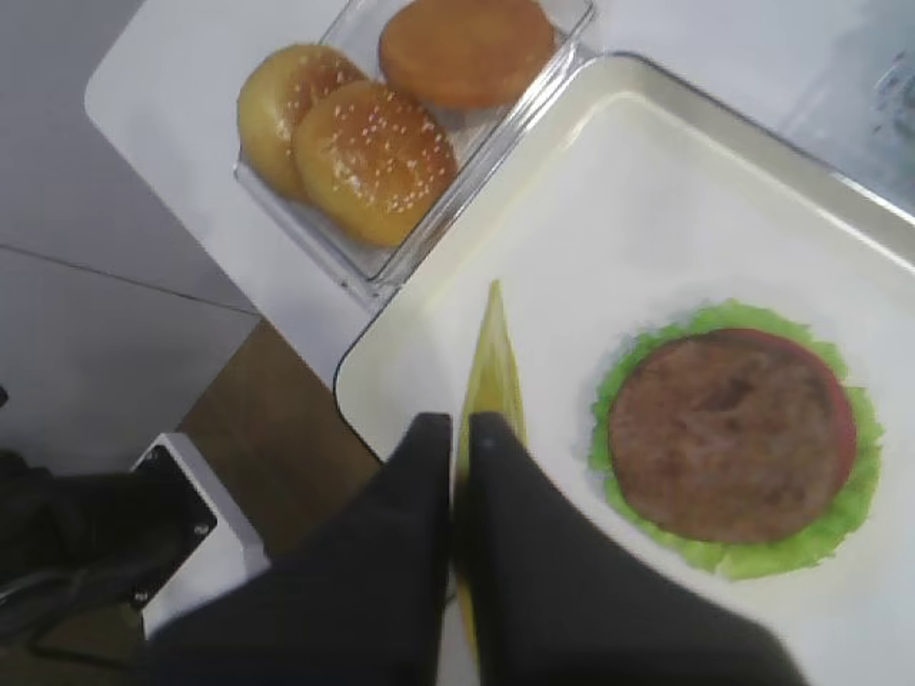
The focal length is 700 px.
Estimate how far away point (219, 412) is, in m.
1.547
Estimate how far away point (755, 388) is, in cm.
28.9
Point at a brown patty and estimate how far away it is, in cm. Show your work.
Location: (729, 439)
Endpoints: (731, 330), (731, 542)
Size in the image = 542 − 330 = 212 px
Physical size ≈ 8.7 cm
Distance = focal length × physical size / size in the image = 700 × 8.7 / 212 = 28.7 cm
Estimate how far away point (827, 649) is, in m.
0.301
